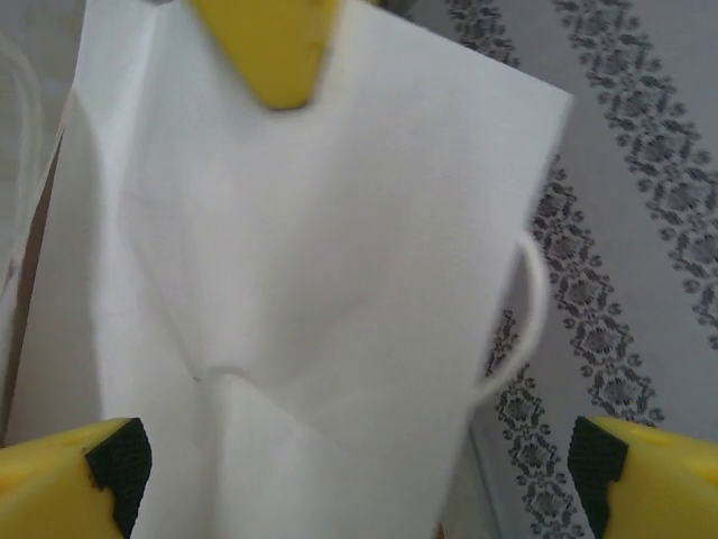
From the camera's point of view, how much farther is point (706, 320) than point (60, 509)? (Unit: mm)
375
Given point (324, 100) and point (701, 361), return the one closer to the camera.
point (324, 100)
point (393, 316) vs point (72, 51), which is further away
point (72, 51)
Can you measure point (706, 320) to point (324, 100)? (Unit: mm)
493
